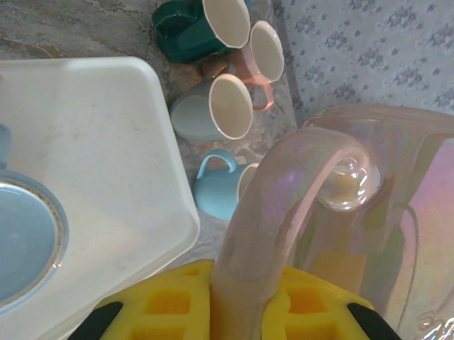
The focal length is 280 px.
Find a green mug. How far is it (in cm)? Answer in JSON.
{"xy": [196, 30], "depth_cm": 32.4}
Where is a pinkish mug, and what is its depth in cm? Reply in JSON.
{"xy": [257, 64], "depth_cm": 39.2}
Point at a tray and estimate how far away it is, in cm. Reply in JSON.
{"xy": [87, 120], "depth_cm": 31.4}
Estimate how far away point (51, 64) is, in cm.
28.3
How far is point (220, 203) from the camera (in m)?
0.373
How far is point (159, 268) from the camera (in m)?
0.372
